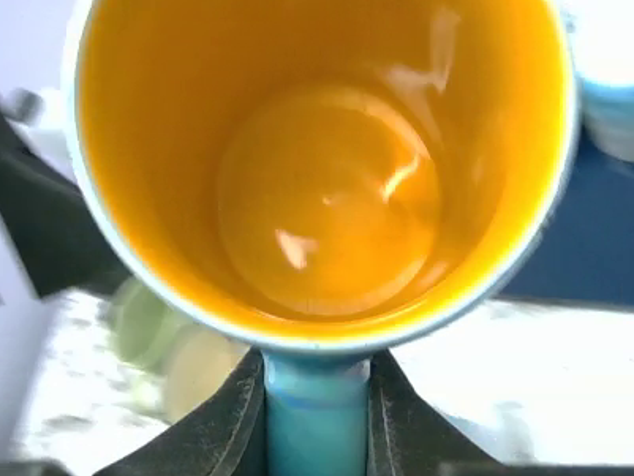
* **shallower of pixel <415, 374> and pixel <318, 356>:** pixel <318, 356>
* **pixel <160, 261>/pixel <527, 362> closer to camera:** pixel <160, 261>
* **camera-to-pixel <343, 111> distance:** 15.7 centimeters
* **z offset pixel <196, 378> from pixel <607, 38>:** 12.4 centimeters
